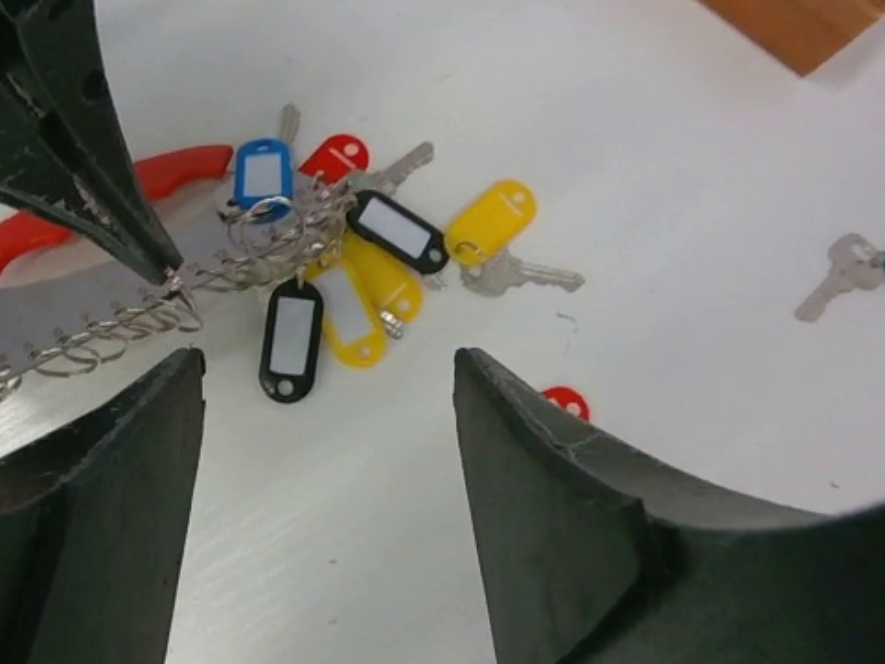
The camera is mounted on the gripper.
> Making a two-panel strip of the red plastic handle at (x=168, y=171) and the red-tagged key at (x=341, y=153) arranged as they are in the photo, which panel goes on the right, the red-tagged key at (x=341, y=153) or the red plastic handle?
The red-tagged key.
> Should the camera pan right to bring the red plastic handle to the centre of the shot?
No.
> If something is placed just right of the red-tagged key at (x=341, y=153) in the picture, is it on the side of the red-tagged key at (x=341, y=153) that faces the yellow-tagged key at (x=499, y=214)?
Yes.
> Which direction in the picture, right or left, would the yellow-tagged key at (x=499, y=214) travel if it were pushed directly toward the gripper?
Left.
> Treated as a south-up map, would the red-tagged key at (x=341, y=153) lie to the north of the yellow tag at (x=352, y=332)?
No.
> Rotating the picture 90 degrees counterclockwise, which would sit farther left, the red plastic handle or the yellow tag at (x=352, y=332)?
The red plastic handle.
